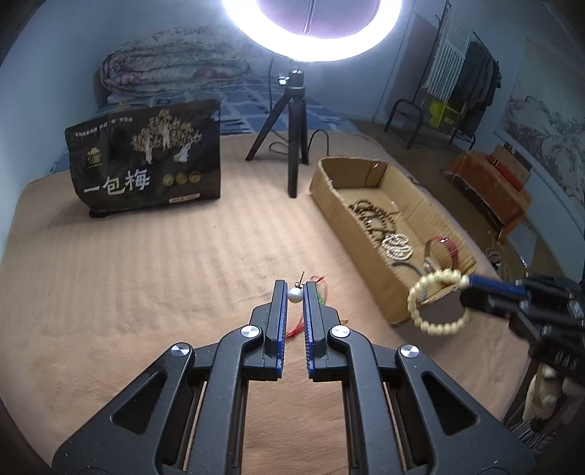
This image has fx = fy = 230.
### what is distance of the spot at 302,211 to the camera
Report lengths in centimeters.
34.5cm

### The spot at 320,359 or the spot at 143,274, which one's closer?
the spot at 320,359

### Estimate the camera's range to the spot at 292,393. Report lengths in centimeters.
17.0cm

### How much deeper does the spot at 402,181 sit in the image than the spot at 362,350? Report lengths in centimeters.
30.7cm

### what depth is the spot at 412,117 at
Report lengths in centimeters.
158.7cm

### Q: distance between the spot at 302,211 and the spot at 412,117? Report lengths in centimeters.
187.7cm

